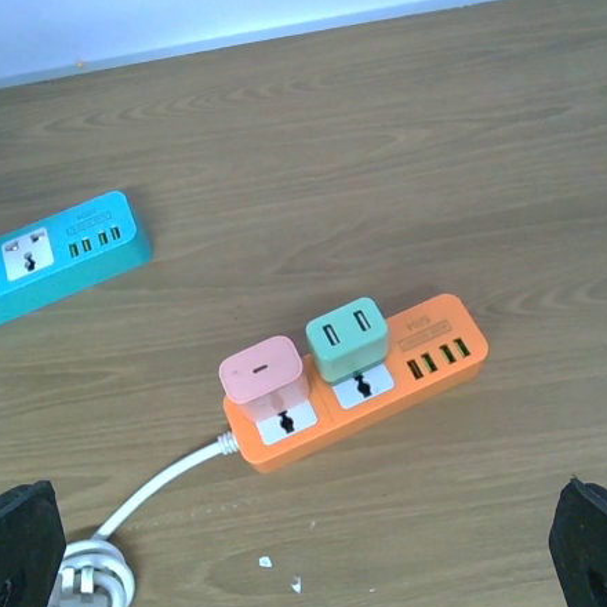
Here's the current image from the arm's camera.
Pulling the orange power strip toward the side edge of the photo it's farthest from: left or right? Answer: left
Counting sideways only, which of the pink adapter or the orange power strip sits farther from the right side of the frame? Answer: the pink adapter
